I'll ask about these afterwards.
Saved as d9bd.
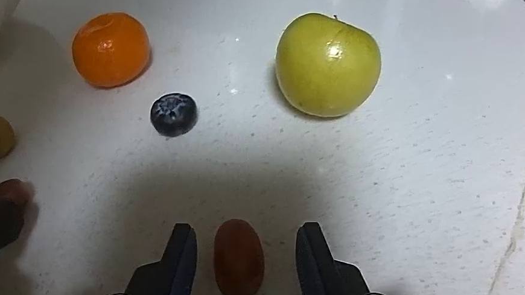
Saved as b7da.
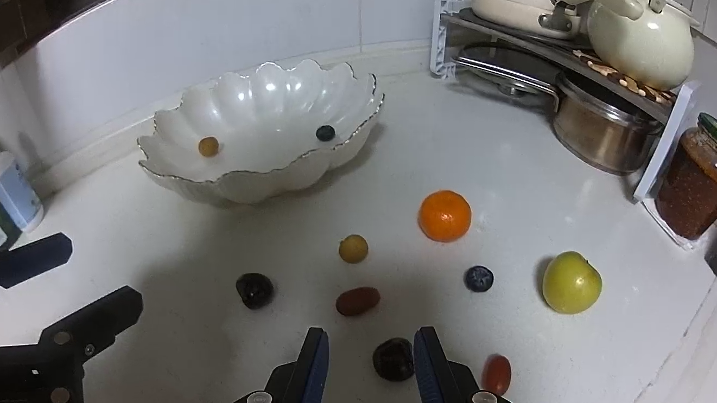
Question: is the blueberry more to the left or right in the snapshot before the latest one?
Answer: left

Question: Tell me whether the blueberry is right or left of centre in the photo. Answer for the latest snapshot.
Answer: right

